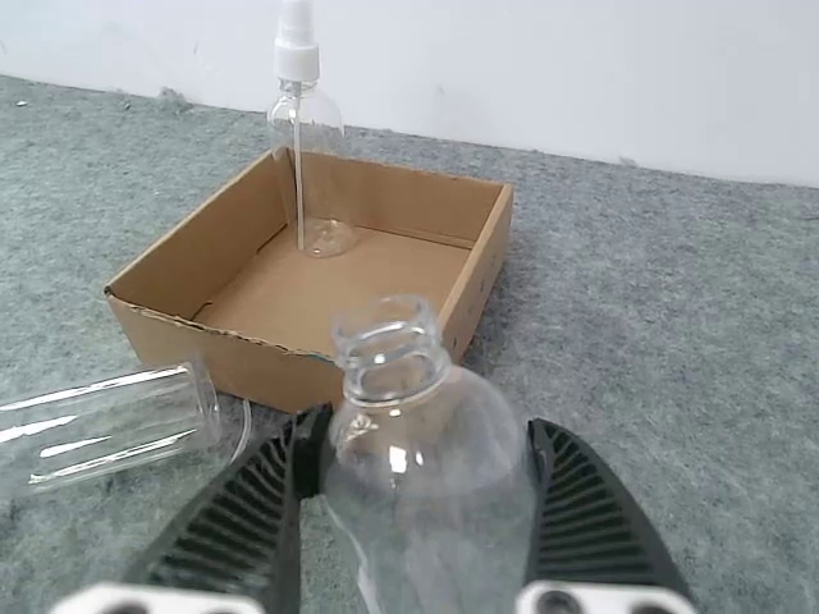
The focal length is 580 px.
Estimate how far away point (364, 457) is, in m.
0.112
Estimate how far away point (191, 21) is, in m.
0.488
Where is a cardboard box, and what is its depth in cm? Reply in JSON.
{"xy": [223, 291], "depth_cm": 35.8}
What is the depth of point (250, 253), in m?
0.375
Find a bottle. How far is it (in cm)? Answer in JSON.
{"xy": [428, 489], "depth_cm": 10.9}
